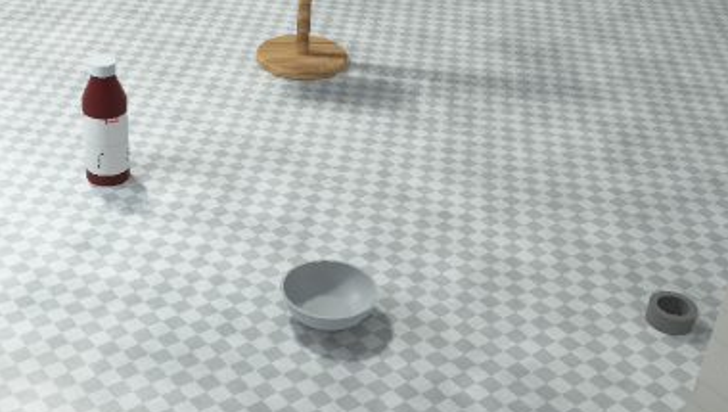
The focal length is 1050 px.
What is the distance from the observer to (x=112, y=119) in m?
1.159

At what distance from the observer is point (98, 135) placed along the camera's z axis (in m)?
1.166

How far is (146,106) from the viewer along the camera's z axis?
54.18 inches

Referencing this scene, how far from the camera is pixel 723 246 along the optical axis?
1211 millimetres

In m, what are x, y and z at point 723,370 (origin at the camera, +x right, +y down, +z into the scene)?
(0.296, 0.136, 0.899)

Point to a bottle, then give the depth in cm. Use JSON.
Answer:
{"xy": [106, 125], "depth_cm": 116.0}

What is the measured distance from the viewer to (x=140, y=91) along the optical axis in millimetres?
1412

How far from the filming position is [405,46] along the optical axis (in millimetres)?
1604

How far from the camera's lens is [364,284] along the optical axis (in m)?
1.051

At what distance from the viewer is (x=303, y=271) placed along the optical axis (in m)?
1.057
